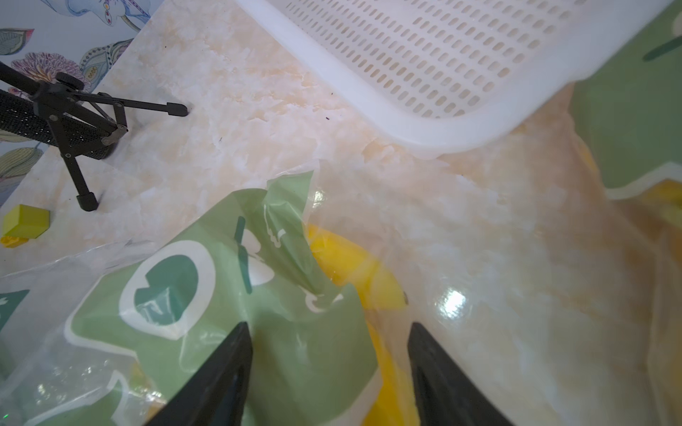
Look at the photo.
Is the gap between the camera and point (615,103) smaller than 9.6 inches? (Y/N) Y
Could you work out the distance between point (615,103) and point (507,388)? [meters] 0.157 meters
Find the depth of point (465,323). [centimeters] 16.1 centimeters
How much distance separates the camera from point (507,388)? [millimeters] 146 millimeters
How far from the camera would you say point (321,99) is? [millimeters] 246 millimeters
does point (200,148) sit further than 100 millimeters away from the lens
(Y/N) Y
